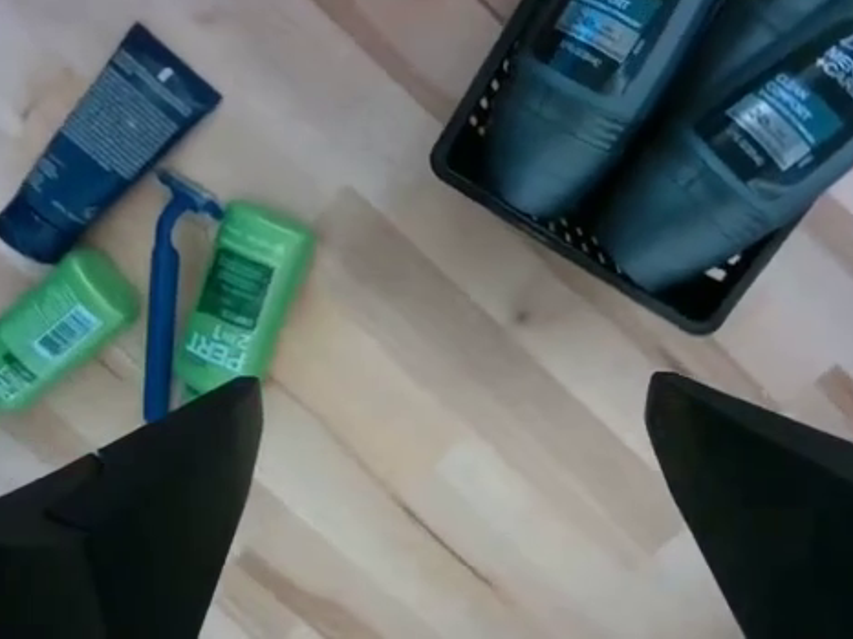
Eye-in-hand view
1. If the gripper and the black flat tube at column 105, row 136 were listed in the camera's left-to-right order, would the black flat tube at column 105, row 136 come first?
yes
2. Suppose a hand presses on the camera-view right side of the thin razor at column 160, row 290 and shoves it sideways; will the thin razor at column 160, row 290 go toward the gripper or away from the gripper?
away from the gripper
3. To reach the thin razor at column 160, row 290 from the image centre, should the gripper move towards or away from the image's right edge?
away from
